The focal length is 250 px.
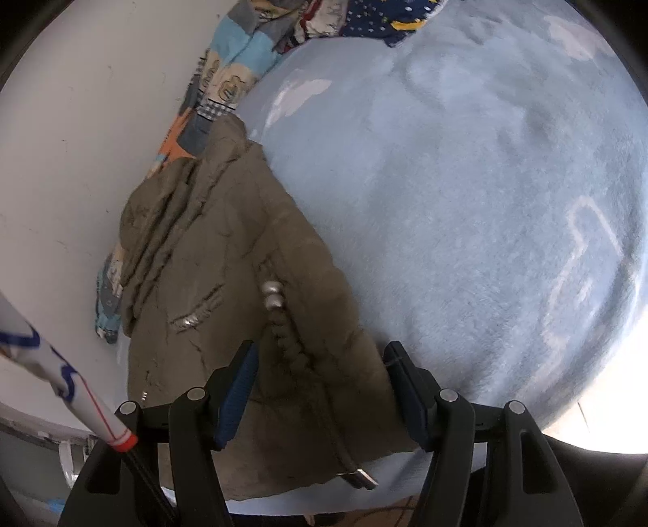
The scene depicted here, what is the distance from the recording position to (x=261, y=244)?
152mm

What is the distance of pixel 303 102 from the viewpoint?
27.5 centimetres

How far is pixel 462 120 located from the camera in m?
0.119

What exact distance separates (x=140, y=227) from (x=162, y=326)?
0.239 metres

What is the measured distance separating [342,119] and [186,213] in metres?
0.255

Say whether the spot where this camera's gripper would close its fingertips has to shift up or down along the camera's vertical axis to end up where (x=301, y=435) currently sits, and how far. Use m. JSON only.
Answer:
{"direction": "down", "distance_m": 0.042}

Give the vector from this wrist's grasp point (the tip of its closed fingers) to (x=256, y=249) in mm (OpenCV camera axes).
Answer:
(-42, -56, 26)

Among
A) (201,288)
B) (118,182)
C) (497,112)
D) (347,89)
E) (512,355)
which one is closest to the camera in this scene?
(512,355)

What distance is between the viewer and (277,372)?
0.405ft

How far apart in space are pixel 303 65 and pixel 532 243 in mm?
514

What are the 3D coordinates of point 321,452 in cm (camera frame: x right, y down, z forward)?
(0.0, 8.3, 9.9)

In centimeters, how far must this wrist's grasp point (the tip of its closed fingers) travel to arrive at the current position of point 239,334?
5.8

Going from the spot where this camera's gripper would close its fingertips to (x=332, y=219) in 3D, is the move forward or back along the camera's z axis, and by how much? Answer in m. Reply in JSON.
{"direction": "forward", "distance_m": 0.040}

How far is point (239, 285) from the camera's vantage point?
162mm

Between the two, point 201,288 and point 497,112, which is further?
point 201,288

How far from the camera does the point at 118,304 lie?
0.820 metres

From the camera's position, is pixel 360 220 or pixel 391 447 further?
pixel 360 220

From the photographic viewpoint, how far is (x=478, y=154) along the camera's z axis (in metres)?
0.110

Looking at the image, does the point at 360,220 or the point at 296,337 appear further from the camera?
the point at 360,220

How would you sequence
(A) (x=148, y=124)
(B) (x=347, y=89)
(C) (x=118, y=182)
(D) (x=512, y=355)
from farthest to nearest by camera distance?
(C) (x=118, y=182)
(A) (x=148, y=124)
(B) (x=347, y=89)
(D) (x=512, y=355)

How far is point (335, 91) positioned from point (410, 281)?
0.253 m

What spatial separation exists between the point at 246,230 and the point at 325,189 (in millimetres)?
67

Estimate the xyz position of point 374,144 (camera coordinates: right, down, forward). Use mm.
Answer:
(40, -100, 163)

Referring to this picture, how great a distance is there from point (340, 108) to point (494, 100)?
0.505ft

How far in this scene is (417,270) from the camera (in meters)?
0.122

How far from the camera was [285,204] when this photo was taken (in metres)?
0.159

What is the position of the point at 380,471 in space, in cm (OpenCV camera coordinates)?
(3.5, 11.1, 10.9)
